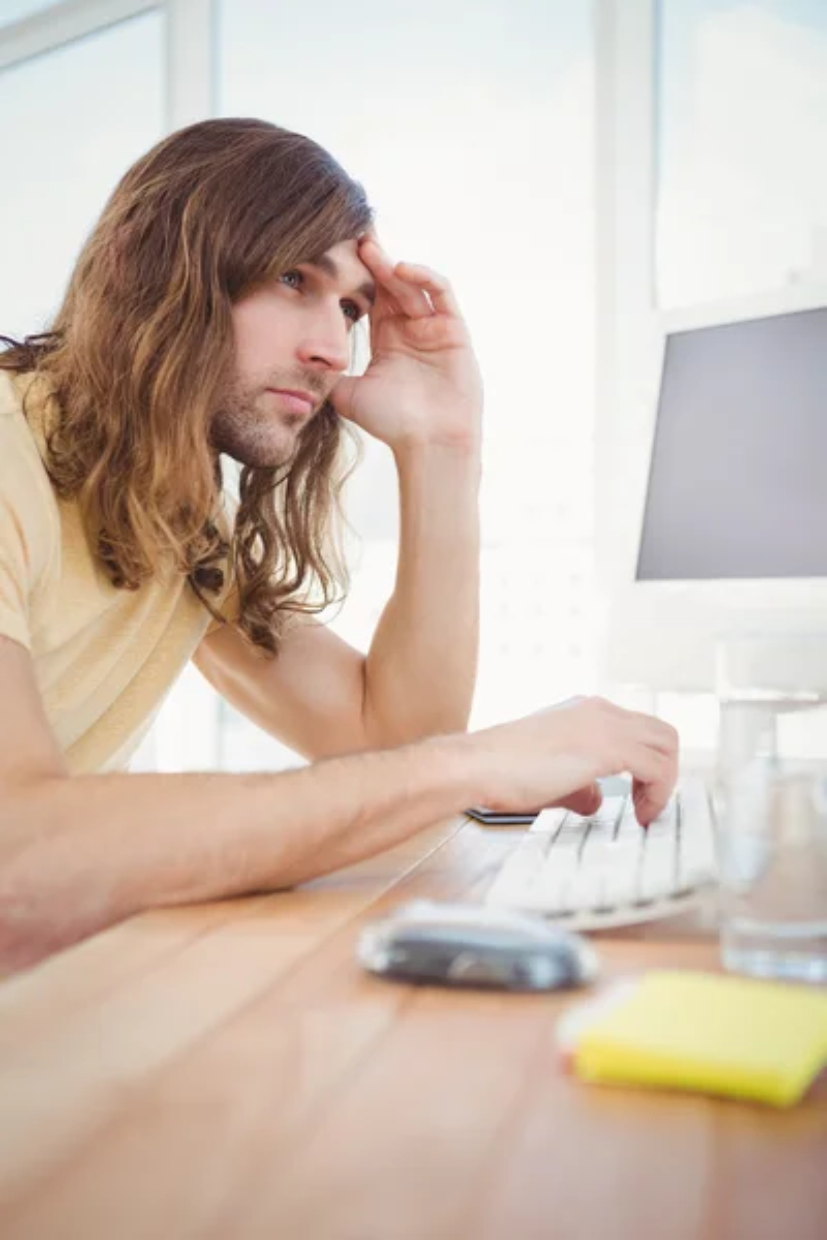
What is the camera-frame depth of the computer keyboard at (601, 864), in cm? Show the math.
Edge pixels: (487, 894), (716, 861)
Actual size parallel to the image plane: about 14.8 cm
Size in pixels = sqrt((716 - 487)^2 + (894 - 861)^2) = 231 px
Focal length: about 1190 px
Depth = focal length * actual size / size in pixels = 1190 * 14.8 / 231 = 76.2 cm
